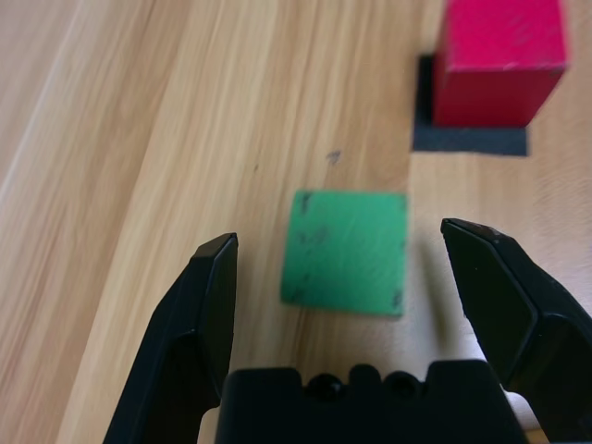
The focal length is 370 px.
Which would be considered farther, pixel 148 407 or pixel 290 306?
pixel 290 306

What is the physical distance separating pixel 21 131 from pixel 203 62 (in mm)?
113

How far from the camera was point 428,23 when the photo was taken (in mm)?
186

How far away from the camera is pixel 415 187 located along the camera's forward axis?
16.2 cm

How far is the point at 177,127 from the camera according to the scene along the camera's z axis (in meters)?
0.195

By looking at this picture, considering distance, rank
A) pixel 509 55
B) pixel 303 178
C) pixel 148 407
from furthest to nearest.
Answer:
pixel 303 178 > pixel 509 55 > pixel 148 407

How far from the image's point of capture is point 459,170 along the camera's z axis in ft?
0.530

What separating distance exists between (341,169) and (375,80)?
52 mm

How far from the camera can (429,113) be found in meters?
0.171

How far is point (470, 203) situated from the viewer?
0.157m

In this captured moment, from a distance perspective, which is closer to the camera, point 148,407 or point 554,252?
point 148,407

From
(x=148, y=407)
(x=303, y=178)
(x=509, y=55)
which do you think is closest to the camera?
(x=148, y=407)

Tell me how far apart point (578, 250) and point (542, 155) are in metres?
0.043

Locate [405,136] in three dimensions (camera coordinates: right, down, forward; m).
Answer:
(0.051, -0.041, 0.171)

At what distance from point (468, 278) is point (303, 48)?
15.1 centimetres

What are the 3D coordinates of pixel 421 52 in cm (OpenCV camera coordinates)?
(6.3, -8.7, 18.3)

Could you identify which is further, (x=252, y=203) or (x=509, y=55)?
(x=252, y=203)

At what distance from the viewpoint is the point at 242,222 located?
17.1 cm

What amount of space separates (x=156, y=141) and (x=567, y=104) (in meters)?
0.199

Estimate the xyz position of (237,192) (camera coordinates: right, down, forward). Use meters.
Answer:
(-0.028, -0.015, 0.177)

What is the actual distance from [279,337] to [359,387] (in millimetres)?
94

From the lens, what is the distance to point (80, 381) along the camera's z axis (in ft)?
0.517

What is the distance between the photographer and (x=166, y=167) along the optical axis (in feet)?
0.615
